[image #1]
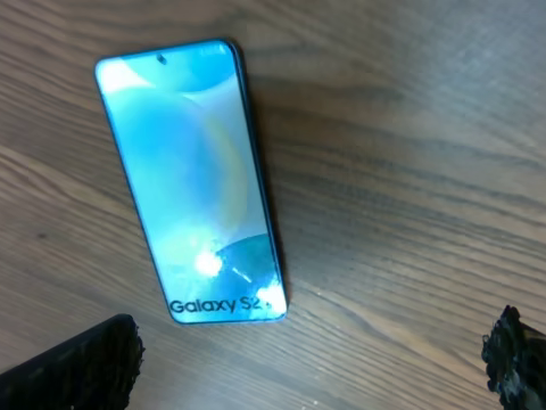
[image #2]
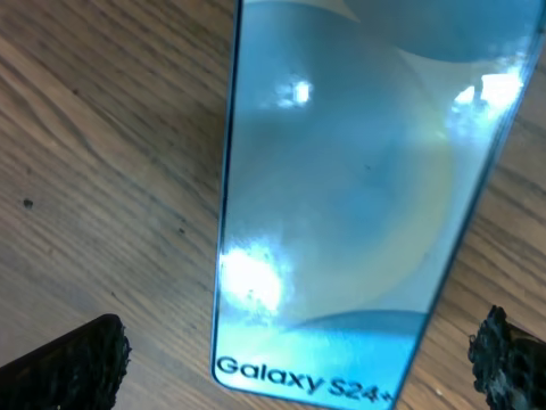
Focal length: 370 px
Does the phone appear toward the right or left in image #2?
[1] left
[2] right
2
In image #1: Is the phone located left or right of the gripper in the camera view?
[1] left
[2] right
1
